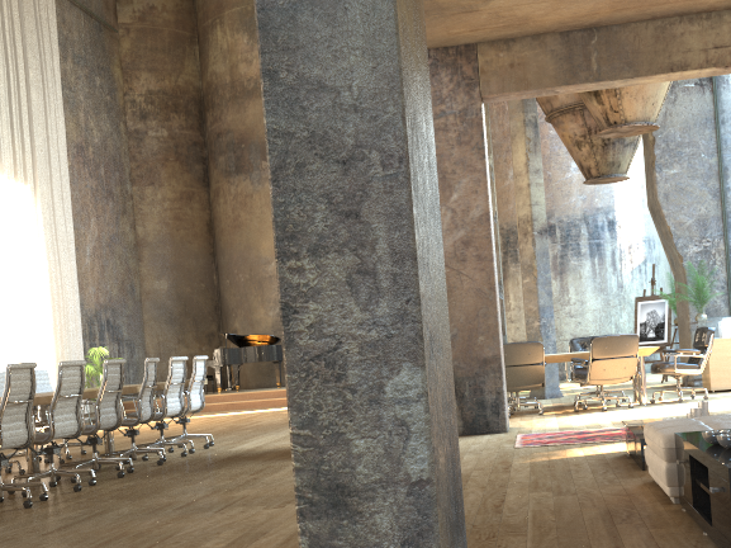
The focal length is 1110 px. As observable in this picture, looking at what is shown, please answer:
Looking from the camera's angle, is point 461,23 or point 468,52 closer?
point 461,23

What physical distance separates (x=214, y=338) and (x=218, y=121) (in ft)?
16.8

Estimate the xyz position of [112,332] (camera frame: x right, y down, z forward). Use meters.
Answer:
(-5.45, 1.27, 23.82)

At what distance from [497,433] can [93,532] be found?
558 cm

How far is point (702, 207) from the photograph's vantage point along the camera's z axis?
1709 centimetres

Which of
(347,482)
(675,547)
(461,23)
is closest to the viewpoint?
(347,482)

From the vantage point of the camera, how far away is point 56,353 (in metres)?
20.6

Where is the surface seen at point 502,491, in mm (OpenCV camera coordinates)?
(814, 1292, 6551)

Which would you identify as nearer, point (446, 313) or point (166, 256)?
point (446, 313)

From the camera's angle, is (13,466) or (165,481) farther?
(13,466)

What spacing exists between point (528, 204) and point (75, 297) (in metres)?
9.44

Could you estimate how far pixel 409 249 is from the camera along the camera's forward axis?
11.3 feet

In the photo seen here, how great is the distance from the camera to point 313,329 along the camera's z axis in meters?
3.49

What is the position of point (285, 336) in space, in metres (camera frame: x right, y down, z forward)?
(-0.25, 0.20, 3.50)

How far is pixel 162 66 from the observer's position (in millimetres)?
26722

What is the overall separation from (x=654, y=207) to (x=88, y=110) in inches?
485

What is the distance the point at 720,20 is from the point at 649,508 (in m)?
6.75

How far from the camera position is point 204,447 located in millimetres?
12015

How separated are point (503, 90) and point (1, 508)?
624cm

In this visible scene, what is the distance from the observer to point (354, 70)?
3515mm

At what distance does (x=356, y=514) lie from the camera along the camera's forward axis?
343 centimetres

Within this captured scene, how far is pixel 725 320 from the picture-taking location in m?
26.6

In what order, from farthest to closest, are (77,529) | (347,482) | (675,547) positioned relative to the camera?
(77,529) > (675,547) > (347,482)
